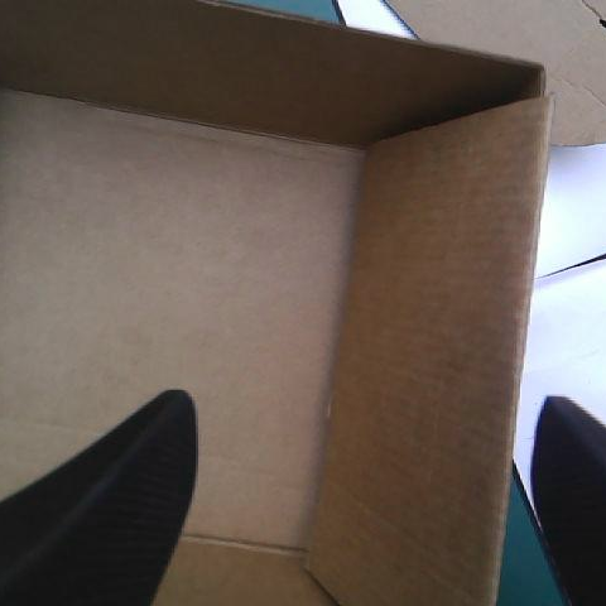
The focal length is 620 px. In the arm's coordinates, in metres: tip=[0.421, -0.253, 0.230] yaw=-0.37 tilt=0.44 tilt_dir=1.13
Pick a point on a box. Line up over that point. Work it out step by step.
Box: pixel (265, 213)
Going straight down, the gripper lands at: (349, 377)
Offset right in the picture: about -0.037 m
Offset up in the picture: about 0.068 m
Picture right, in the arm's axes = (cos(yaw), sin(yaw)) = (cos(-0.37), sin(-0.37)) = (0.932, -0.362)
Picture up, in the arm's axes = (-sin(yaw), cos(yaw)) = (0.362, 0.932)
Move = offset right * picture right + offset up * picture up = -0.037 * (0.932, -0.362) + 0.068 * (0.362, 0.932) = (-0.010, 0.077) m
New position = tip + move = (0.421, -0.253) + (-0.010, 0.077) = (0.411, -0.176) m
Distance to move = sqrt((-0.010)^2 + 0.077^2) = 0.078 m
Lined up to begin with (within 0.02 m)? 0.078 >= 0.02, so no
